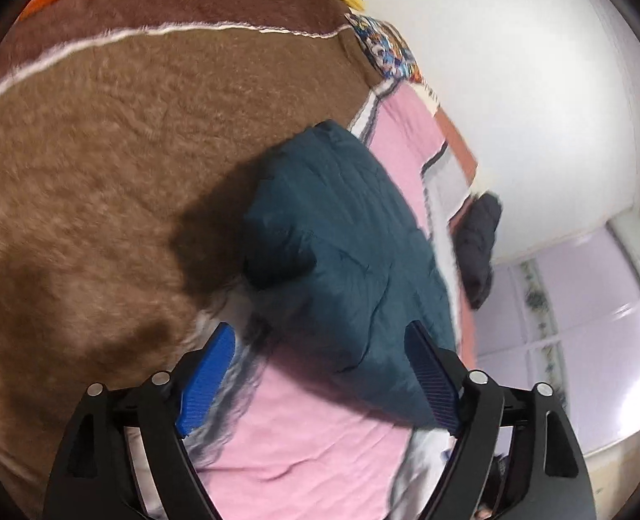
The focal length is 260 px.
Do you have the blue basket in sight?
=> no
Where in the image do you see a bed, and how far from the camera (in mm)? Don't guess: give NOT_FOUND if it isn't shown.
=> 306,446, 195 millimetres
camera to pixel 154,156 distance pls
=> 157 millimetres
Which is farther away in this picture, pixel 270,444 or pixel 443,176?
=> pixel 443,176
